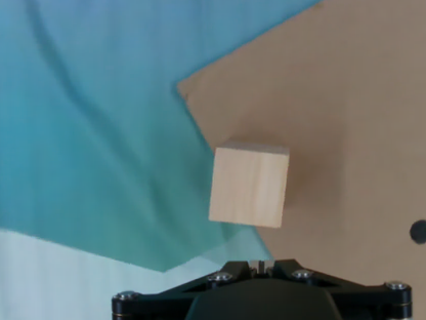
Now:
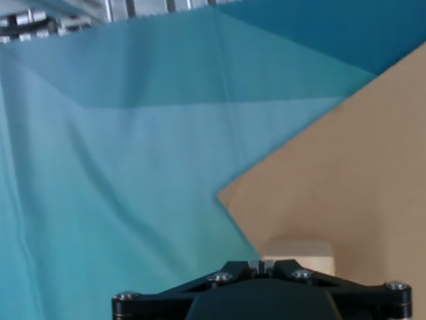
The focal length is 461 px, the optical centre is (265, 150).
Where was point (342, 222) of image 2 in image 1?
[304, 129]
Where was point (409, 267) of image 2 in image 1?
[365, 182]
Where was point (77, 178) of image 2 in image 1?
[27, 48]
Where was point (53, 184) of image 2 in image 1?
[1, 50]
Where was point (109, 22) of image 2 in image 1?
out of view
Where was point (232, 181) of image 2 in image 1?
[195, 72]
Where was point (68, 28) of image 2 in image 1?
out of view
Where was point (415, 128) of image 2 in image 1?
[394, 39]
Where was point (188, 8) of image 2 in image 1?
out of view
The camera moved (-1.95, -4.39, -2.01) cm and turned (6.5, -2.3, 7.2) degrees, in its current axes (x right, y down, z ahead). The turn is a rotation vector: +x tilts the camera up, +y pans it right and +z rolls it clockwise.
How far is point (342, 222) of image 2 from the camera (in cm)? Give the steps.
Same point in image 1: (304, 129)
Lens distortion: small
Without the rotation = (304, 129) rotated by (-6.5, 2.3, -7.2) degrees = (323, 175)
Disparity in y = 175 - 222 = -47 px
Pixels from centre = 175 - 150 = 25 px
Depth = (focal length × move down - pixels from centre × move ahead) / disparity = (461 × (-4.39) - 25 × (-2.01)) / (-47) = (-2023.79 - (-50.25)) / (-47) = -1973.54 / (-47) = 42.0 cm
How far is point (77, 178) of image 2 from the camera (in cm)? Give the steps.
Same point in image 1: (27, 48)
Lens distortion: small
Without the rotation = (27, 48) rotated by (-6.5, 2.3, -7.2) degrees = (46, 131)
Disparity in y = 131 - 178 = -47 px
Pixels from centre = 131 - 150 = -19 px
Depth = (focal length × move down - pixels from centre × move ahead) / disparity = (461 × (-4.39) - (-19) × (-2.01)) / (-47) = (-2023.79 - 38.19) / (-47) = -2061.98 / (-47) = 43.9 cm
